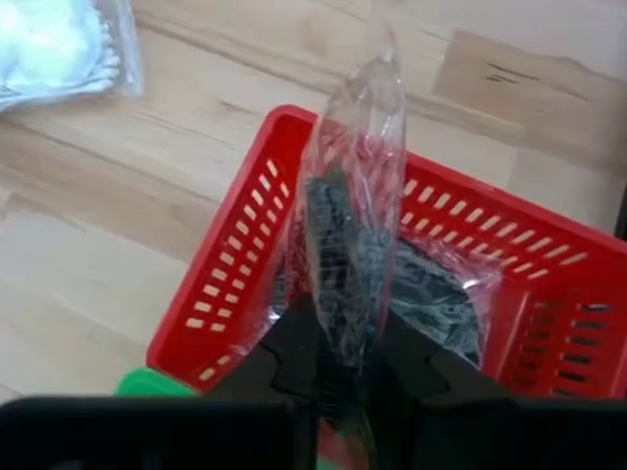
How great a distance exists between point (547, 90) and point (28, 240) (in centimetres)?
28.5

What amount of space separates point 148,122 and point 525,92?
0.20m

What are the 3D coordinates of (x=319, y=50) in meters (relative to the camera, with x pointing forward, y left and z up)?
(0.234, -0.003, 0.102)

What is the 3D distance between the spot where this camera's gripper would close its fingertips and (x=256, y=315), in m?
0.09

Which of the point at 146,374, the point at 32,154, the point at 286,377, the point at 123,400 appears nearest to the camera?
the point at 123,400

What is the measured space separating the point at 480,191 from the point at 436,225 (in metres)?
0.03

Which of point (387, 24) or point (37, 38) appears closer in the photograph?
point (37, 38)

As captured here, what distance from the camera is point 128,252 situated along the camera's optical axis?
0.691 ft

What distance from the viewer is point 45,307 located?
20.4 cm

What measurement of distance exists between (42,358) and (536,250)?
23.1 cm

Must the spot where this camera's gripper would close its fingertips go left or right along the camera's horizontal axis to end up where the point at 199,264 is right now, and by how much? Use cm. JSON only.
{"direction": "left", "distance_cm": 4.7}

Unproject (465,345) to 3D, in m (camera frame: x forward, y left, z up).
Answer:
(0.183, -0.065, -0.047)

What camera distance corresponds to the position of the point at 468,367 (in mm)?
68

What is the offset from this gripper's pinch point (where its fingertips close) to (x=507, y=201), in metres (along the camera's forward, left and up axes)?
(0.050, -0.065, 0.031)

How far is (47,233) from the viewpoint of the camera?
0.21 m

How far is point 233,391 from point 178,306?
0.10m

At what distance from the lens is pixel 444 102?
0.23 m

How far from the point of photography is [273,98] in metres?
0.23

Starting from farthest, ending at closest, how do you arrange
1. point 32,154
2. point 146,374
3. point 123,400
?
1. point 32,154
2. point 146,374
3. point 123,400

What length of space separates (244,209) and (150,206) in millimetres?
76

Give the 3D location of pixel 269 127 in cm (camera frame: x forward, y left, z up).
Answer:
(16.2, 1.7, 4.1)

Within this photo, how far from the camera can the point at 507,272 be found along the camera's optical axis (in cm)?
19.9

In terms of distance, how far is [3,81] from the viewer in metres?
0.21

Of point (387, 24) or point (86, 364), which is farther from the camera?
point (387, 24)

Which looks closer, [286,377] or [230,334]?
[286,377]

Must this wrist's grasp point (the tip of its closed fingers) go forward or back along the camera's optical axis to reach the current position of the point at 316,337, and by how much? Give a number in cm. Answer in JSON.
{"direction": "back", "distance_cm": 3.1}

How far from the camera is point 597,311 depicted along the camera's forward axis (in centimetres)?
16.4
